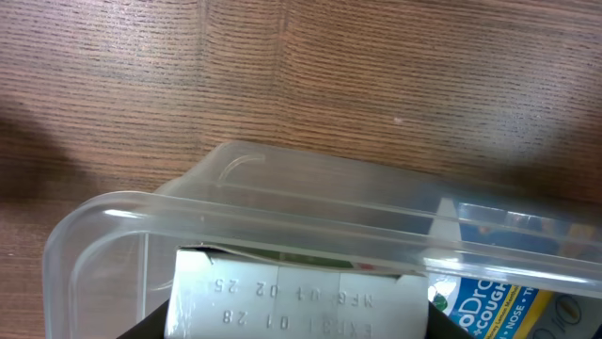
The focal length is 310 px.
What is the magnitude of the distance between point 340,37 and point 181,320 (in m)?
0.133

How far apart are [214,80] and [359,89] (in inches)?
2.82

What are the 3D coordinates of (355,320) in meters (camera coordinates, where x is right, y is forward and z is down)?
(0.011, 0.062, 0.031)

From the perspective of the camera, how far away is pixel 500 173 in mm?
169

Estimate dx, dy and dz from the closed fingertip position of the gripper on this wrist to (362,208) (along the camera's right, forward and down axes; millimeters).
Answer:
(35, 75, -12)

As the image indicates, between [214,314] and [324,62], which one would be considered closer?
[214,314]

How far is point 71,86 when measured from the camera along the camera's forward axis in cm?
14.8

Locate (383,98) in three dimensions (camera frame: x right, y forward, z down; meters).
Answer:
(0.041, 0.154, -0.036)

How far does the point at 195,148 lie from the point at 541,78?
0.593ft

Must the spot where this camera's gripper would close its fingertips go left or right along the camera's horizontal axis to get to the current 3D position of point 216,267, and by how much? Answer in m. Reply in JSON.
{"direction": "left", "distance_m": 0.017}

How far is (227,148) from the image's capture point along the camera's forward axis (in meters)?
0.160

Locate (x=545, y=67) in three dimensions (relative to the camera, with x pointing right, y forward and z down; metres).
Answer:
(0.122, 0.151, -0.052)

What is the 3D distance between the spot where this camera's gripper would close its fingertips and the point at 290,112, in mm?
87

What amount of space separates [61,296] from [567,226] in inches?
12.27

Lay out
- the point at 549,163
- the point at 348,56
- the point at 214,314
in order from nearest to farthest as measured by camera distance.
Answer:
the point at 214,314
the point at 348,56
the point at 549,163

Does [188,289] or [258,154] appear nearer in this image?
[188,289]

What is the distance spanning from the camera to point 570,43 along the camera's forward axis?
148 millimetres

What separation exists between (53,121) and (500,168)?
0.782ft

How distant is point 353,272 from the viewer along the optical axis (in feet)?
0.211

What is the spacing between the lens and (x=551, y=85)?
0.155m

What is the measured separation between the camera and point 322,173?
16.5cm

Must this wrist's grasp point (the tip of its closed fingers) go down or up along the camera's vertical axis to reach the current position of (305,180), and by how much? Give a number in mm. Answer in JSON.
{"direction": "up", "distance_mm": 28}

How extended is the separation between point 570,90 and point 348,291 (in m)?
0.172

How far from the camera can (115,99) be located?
0.494 ft

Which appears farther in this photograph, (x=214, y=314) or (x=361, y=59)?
(x=361, y=59)

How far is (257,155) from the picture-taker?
0.529ft

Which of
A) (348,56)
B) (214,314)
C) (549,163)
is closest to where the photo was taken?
(214,314)
